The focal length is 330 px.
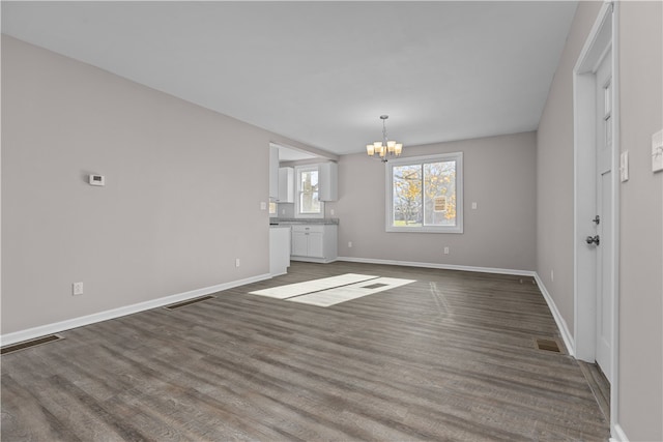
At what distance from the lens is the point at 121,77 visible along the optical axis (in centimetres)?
348

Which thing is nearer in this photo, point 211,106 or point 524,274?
point 211,106

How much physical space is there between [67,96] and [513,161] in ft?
21.0

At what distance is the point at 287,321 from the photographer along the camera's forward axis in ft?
10.6

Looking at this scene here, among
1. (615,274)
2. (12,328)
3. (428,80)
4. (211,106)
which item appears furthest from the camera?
(211,106)

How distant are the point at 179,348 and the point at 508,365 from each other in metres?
2.42

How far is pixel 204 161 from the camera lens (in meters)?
4.41

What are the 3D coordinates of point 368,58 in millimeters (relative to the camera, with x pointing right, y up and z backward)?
(349, 1545, -3104)

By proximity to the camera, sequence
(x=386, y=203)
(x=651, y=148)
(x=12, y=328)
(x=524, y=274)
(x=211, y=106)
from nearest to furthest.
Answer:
1. (x=651, y=148)
2. (x=12, y=328)
3. (x=211, y=106)
4. (x=524, y=274)
5. (x=386, y=203)

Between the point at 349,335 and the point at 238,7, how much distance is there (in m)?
2.72

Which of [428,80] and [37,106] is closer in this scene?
[37,106]

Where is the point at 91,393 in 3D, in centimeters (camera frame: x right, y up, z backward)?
(-140, -101, -190)

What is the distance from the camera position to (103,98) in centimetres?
333

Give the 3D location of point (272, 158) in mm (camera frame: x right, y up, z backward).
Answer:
(-1047, 1112, -5848)

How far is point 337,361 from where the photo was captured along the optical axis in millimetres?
2324

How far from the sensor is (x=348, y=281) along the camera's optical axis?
17.5ft

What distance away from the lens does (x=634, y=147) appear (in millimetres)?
1298

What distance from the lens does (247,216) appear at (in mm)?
5105

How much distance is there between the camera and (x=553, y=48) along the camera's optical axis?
2924 millimetres

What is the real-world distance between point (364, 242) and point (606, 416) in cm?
589

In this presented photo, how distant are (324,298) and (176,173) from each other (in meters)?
2.42

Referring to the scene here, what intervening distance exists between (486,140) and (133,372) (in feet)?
20.7
